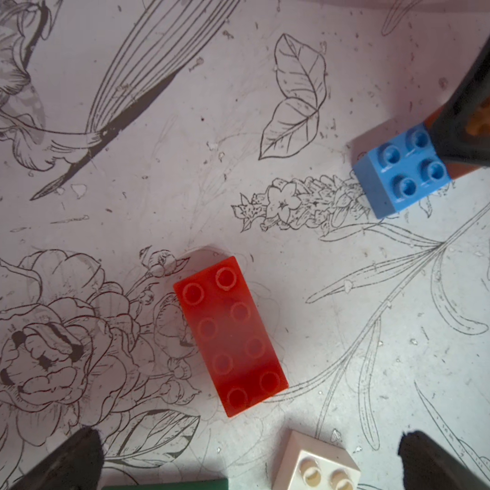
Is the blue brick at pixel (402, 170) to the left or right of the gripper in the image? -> Right.
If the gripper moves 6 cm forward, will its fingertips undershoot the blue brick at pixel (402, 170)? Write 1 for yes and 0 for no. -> 1
